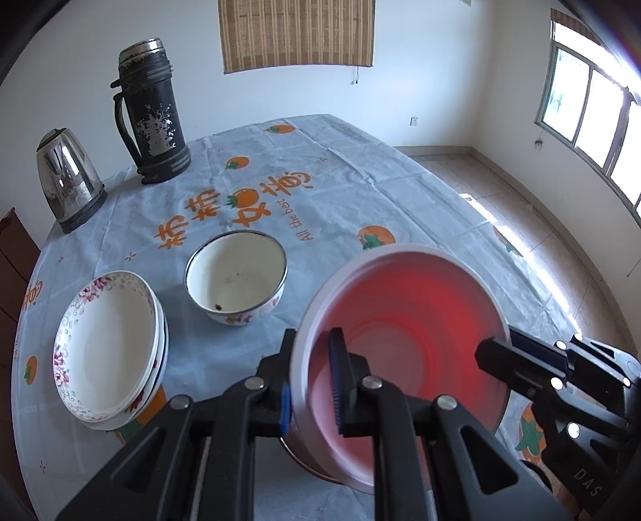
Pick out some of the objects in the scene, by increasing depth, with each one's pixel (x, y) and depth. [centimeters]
- white floral plate: [151, 387]; 16.3 cm
- white enamel bowl: [237, 277]; 28.5 cm

